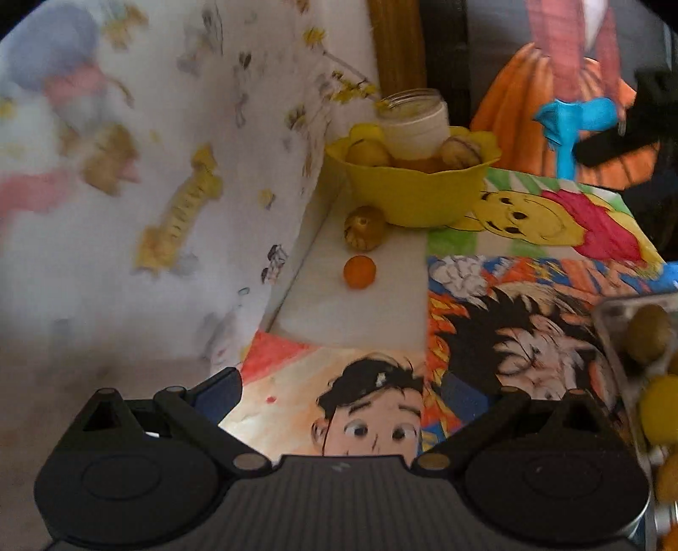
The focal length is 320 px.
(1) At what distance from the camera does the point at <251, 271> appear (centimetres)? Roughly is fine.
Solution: 22 centimetres
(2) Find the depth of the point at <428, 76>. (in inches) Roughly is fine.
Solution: 22 inches
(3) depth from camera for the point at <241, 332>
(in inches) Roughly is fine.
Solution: 8 inches
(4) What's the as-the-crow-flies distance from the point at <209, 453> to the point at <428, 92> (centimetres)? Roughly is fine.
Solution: 39 centimetres
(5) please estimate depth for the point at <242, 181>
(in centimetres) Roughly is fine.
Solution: 20 centimetres
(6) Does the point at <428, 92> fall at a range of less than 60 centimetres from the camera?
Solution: Yes
